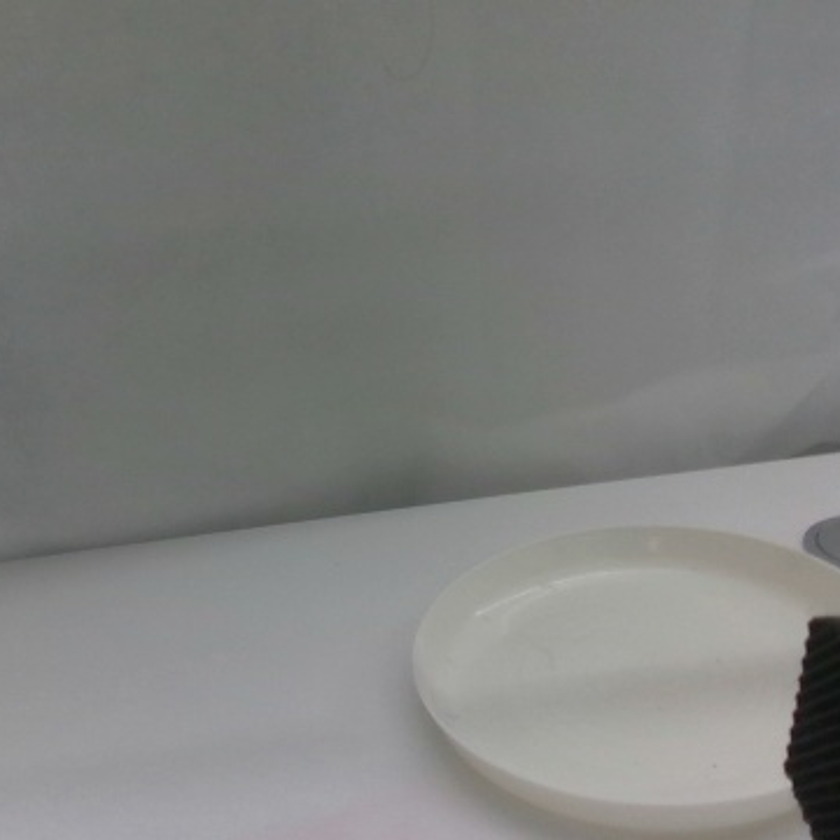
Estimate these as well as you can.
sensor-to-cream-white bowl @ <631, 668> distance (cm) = 43.3
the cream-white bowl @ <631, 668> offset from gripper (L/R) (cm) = 11.7 to the right
